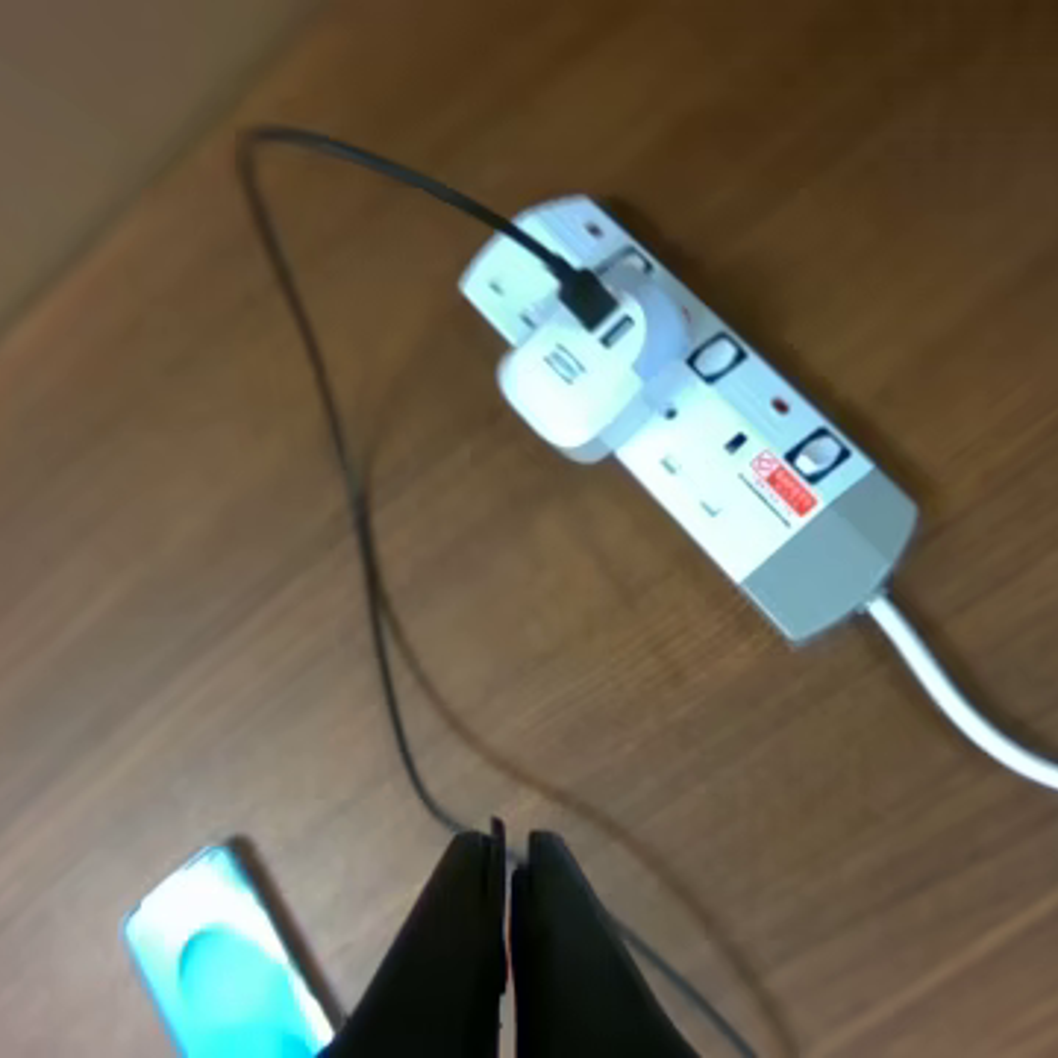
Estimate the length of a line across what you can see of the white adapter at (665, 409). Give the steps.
Real size: about 20.6 cm
Edge pixels: (487, 244), (868, 597)
Size in pixels = sqrt((868 - 487)^2 + (597 - 244)^2) = 519 px
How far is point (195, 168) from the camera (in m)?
0.49
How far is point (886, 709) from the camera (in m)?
0.34
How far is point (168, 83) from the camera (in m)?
0.47
